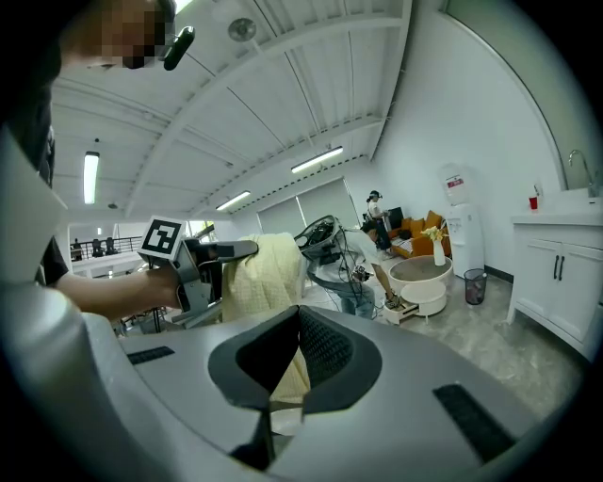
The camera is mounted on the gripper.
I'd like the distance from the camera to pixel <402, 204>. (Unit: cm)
About 285.0 centimeters.
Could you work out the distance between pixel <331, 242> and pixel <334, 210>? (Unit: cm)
My estimate is 348.3 centimeters.
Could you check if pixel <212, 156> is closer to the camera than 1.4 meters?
No.
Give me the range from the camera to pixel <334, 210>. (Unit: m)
Estimated at 4.187 meters.
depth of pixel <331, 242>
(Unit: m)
0.907 meters from the camera.
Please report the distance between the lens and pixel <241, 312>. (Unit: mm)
Close to 200 millimeters.
